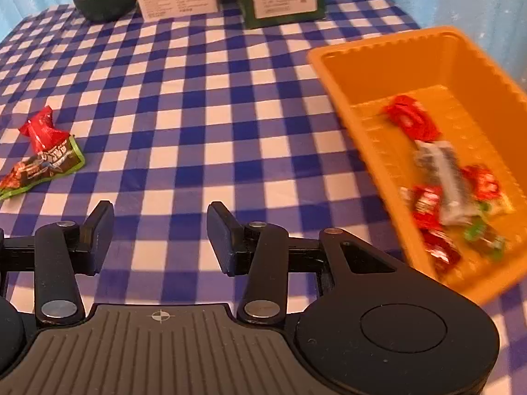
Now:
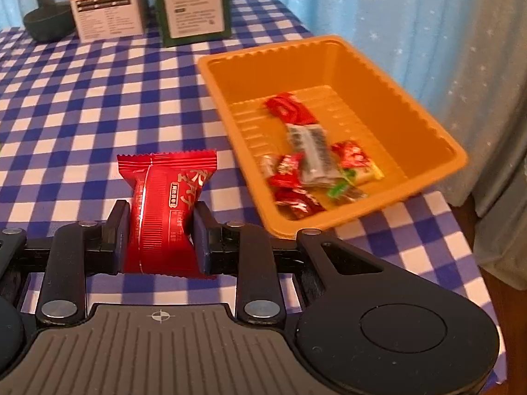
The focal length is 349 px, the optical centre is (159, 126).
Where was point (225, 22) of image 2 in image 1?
[318, 1]
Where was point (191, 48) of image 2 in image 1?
[281, 31]
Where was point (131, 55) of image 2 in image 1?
[209, 38]
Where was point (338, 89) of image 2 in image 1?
[456, 91]
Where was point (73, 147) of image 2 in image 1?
[151, 164]
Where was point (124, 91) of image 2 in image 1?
[208, 86]
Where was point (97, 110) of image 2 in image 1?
[177, 112]
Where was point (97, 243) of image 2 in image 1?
on the gripper
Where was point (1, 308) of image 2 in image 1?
on the gripper
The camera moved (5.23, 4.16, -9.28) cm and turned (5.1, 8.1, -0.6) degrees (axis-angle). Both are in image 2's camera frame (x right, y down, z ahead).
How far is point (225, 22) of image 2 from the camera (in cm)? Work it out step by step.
Match in image 1: (318, 1)
Lens distortion: too large to triangulate
Estimated depth ≈ 57.9 cm
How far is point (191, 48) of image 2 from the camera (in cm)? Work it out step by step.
Match in image 1: (281, 31)
Lens distortion: too large to triangulate
Estimated depth ≈ 58.7 cm
